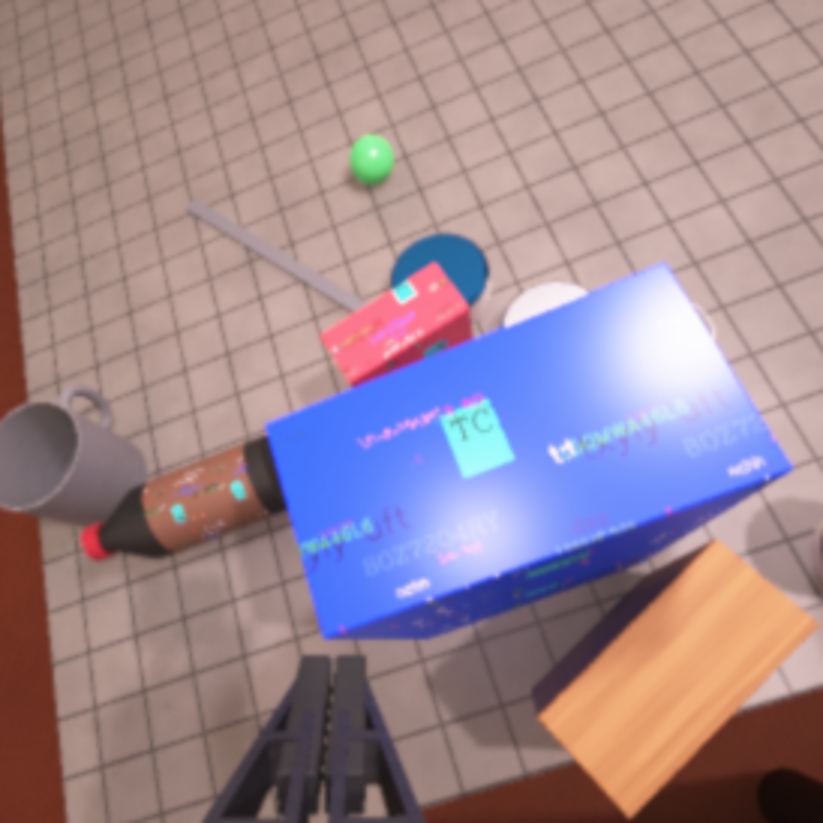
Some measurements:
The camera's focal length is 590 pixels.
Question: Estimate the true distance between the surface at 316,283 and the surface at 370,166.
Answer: 11.9 centimetres

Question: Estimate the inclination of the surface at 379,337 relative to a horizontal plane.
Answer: 1°

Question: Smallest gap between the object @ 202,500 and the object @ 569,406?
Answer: 8.1 centimetres

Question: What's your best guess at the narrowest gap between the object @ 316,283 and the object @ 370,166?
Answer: 9.8 centimetres

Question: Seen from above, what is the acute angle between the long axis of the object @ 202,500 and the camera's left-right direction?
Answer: 19°

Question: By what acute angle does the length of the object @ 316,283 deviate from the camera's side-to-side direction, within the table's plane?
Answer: 38°

